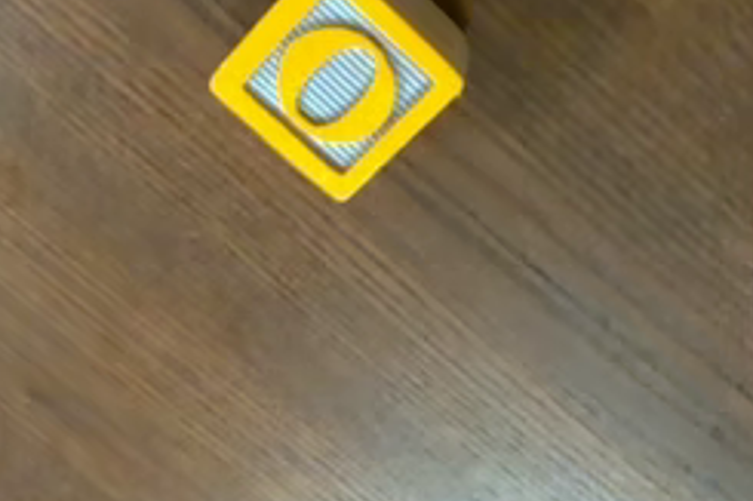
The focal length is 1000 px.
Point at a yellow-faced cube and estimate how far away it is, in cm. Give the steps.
Pixel: (336, 78)
Edges: (275, 4), (416, 131)
Size in the image = √((416 − 275)² + (131 − 4)²) = 190 px
Physical size ≈ 3.0 cm
Depth = focal length × physical size ÷ size in the image = 1000 × 3.0 ÷ 190 = 15.8 cm
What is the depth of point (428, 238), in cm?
20.2
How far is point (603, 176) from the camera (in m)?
0.191
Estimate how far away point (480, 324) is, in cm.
20.8
